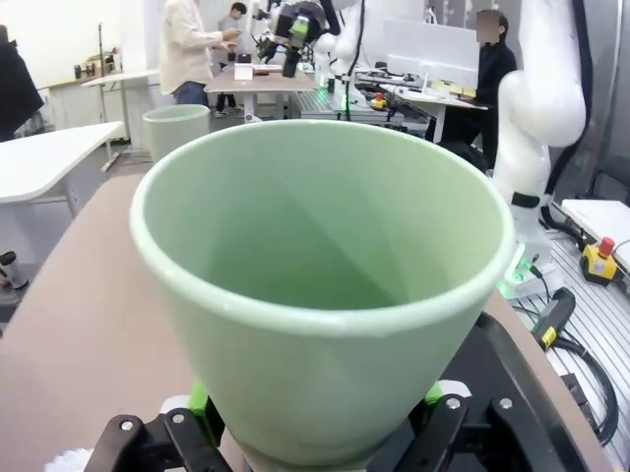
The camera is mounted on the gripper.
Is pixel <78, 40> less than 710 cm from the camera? yes
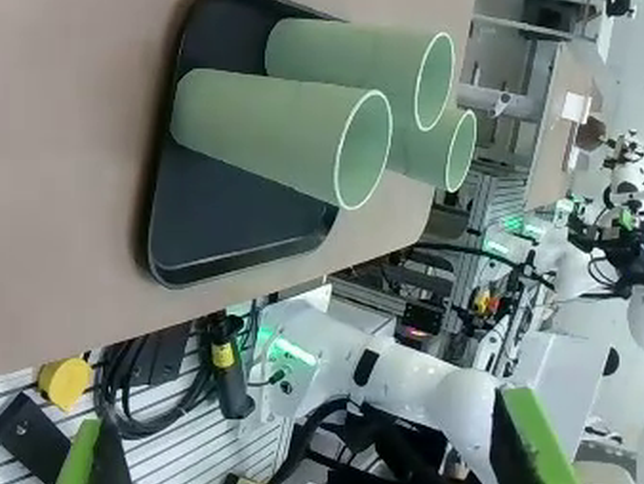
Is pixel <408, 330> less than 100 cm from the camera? no
